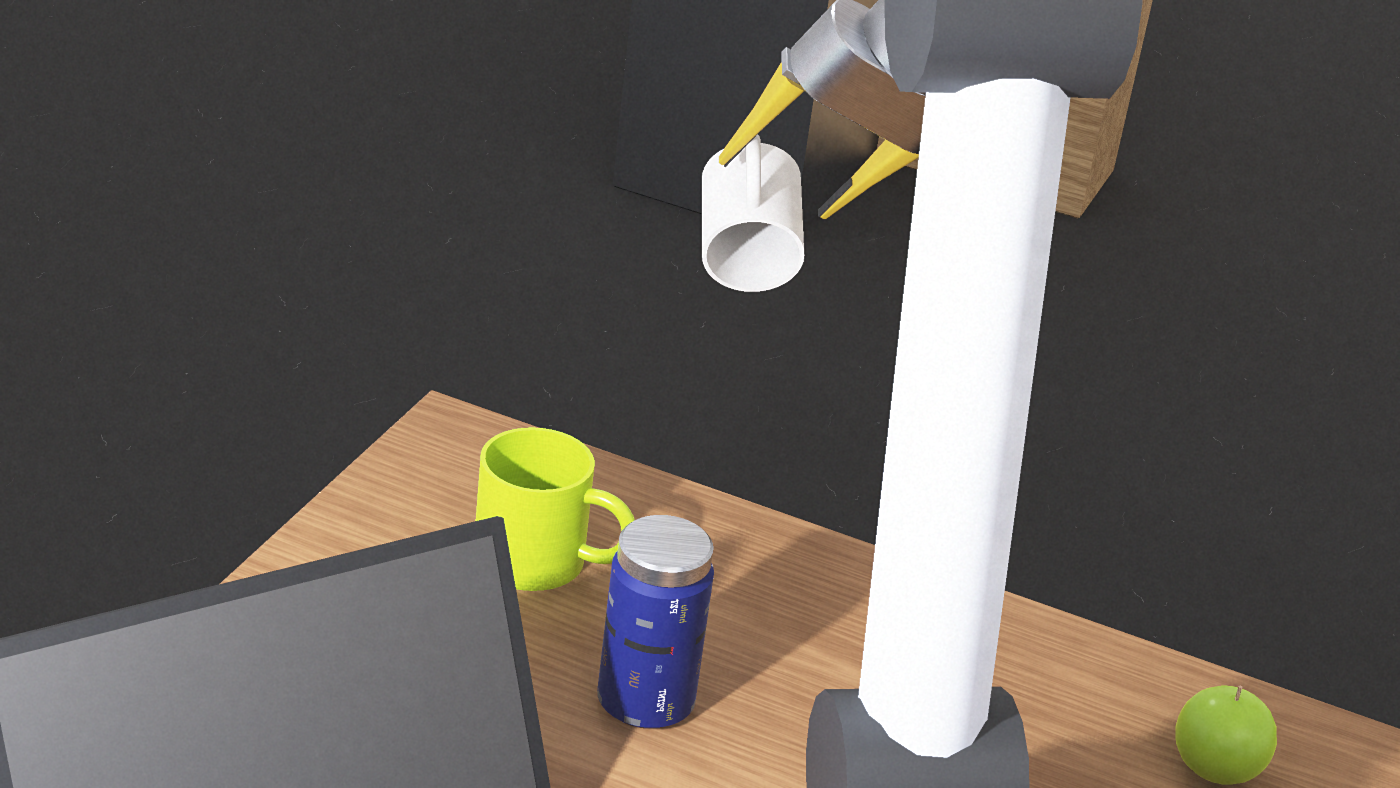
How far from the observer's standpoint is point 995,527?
1220 millimetres

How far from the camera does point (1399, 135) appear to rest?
407.5 centimetres

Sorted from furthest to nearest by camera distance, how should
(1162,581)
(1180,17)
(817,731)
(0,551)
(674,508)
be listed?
1. (1180,17)
2. (1162,581)
3. (0,551)
4. (674,508)
5. (817,731)

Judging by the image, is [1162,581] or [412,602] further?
[1162,581]

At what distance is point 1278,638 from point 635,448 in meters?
0.812

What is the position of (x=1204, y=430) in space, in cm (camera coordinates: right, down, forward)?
(67.0, 4.8, 321.3)

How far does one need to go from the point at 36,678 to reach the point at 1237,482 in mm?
2145

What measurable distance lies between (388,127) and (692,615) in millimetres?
2353

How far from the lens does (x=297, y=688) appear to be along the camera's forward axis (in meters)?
1.303

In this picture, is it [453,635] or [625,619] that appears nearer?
[453,635]

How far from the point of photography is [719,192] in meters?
1.649

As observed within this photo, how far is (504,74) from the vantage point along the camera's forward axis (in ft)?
12.741

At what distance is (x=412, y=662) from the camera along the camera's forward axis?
1.336 m

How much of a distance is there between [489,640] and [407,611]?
2.09 inches

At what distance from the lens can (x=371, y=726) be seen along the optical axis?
132.5cm

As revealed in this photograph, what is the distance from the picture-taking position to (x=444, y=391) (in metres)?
3.085

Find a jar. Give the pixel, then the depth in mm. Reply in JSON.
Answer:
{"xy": [656, 621], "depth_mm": 1434}

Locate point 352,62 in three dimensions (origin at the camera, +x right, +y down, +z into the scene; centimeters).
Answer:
(-55.4, -52.9, 385.8)
